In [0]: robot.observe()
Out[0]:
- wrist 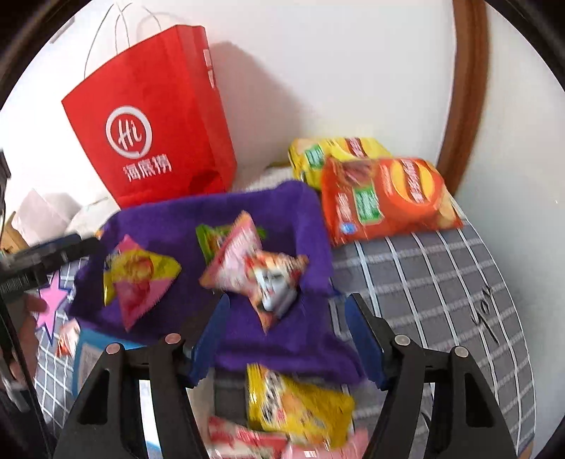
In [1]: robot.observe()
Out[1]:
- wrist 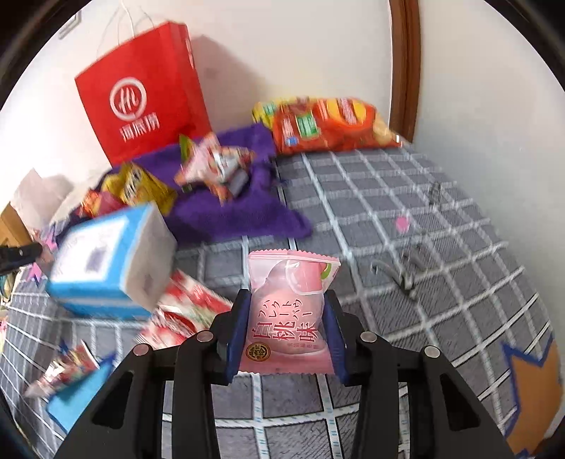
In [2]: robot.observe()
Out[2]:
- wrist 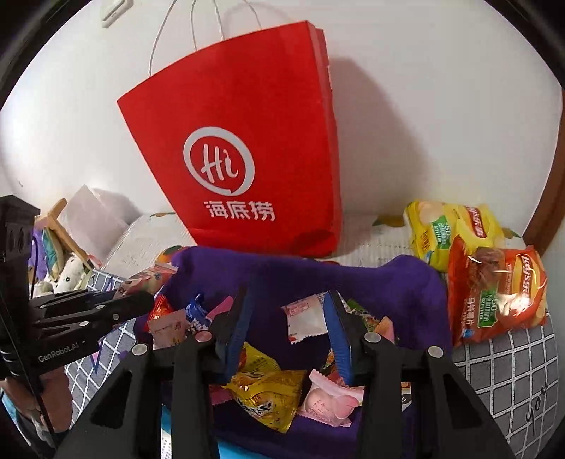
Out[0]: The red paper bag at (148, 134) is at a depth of 9 inches.
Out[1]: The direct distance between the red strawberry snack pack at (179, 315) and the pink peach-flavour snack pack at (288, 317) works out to 3 inches.
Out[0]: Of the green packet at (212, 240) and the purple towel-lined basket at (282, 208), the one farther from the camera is the purple towel-lined basket.
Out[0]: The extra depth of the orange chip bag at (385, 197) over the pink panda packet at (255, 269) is 2 inches.
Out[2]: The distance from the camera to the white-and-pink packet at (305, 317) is 8 inches.
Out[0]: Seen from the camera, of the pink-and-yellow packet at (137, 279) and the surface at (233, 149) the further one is the surface at (233, 149).
